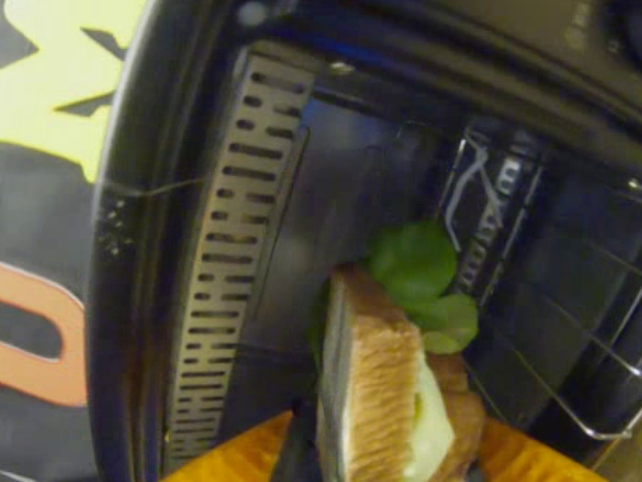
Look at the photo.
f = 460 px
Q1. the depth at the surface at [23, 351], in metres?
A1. 0.635 metres

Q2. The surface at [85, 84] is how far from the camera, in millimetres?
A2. 532 millimetres

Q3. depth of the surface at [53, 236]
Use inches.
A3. 23.1 inches

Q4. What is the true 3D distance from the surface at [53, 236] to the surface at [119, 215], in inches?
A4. 23.7 inches

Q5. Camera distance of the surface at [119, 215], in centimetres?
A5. 9.5 centimetres

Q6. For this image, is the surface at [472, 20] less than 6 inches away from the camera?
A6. yes

